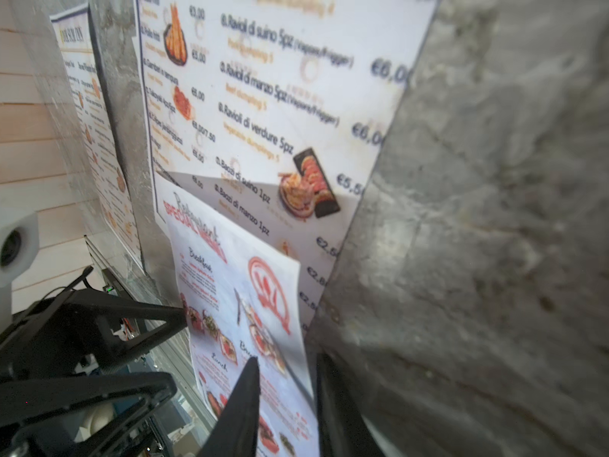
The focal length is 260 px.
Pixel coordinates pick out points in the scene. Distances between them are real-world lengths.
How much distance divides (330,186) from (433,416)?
66 millimetres

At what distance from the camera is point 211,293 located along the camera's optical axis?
0.151 m

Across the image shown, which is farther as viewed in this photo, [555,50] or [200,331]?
[200,331]

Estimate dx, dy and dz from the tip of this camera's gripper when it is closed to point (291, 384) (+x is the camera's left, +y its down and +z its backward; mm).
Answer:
(2, 17, -23)

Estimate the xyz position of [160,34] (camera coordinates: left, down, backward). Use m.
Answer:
(0.063, -0.079, -0.107)

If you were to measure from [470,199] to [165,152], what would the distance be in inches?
5.72

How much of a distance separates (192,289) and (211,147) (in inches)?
4.18

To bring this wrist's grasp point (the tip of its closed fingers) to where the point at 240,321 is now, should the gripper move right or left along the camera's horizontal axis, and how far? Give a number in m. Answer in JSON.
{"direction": "left", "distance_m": 0.030}

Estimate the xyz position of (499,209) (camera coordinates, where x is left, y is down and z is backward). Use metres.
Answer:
(-0.037, -0.003, -0.050)

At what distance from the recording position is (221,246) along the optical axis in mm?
125

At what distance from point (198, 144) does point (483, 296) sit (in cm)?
11.3

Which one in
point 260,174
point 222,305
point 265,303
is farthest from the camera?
point 222,305

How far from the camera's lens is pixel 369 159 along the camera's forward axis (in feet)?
0.208

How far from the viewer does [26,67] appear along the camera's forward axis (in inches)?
18.97

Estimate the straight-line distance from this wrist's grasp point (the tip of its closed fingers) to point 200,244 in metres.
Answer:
0.082

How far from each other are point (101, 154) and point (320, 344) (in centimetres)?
27.4

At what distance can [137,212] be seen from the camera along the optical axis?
213 mm

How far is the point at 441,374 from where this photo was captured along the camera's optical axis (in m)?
0.068

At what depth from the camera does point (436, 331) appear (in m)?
0.066

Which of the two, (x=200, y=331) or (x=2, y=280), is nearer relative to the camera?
(x=2, y=280)

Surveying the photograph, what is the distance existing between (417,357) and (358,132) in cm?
5.8

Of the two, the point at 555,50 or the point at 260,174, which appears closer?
the point at 555,50

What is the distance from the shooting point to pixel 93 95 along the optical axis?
0.665 ft

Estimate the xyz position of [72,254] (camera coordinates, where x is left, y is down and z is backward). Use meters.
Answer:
(0.577, 0.061, -0.603)

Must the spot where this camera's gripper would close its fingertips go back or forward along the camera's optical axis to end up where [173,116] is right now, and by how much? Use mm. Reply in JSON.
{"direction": "forward", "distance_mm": 24}

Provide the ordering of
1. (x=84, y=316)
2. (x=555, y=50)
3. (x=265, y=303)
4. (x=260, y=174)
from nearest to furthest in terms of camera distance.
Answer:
(x=555, y=50) < (x=260, y=174) < (x=265, y=303) < (x=84, y=316)

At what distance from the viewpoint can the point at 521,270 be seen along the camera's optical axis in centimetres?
5.1
